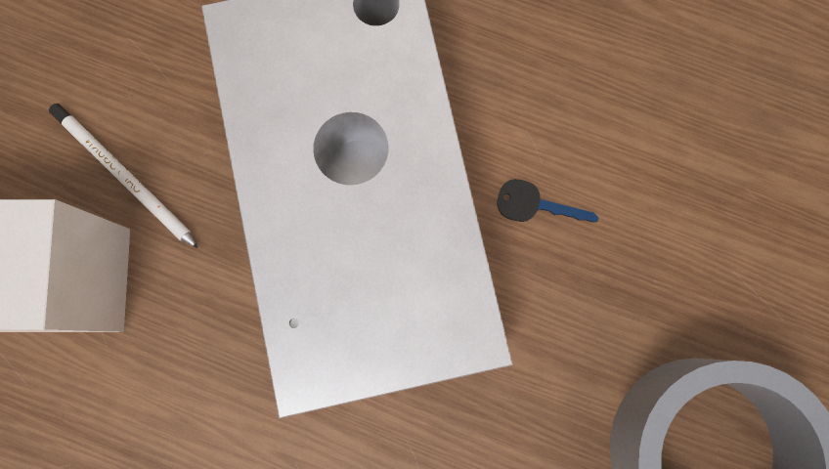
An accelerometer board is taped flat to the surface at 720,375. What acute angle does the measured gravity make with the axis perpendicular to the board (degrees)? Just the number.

0

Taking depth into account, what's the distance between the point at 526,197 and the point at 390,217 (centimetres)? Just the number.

9.6

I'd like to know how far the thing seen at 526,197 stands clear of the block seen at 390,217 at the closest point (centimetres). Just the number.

2.0

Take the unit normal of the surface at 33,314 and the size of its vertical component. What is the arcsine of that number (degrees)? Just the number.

90

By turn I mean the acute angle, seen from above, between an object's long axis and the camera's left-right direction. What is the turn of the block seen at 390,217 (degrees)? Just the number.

77

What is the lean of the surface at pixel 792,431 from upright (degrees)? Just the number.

0

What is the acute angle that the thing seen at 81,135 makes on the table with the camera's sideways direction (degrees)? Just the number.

43

